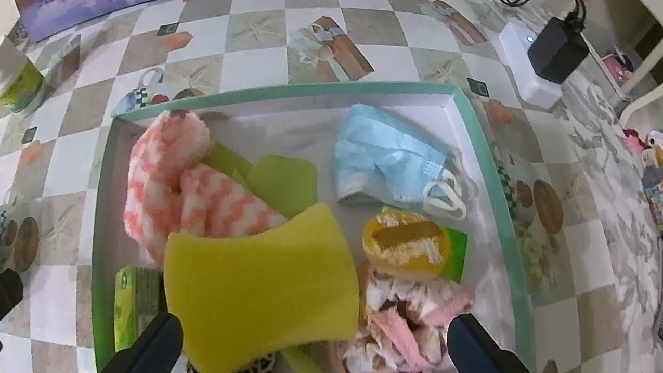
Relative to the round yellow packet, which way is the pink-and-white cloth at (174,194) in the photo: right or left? left
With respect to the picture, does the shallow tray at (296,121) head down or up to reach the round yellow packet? down
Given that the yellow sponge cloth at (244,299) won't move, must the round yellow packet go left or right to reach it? left
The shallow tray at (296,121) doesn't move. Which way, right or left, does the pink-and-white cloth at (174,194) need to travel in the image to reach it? right
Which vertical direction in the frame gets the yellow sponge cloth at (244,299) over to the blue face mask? up
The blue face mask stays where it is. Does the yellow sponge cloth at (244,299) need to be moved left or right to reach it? right
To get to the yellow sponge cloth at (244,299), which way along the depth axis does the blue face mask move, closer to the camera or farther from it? closer
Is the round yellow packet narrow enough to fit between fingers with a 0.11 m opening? yes
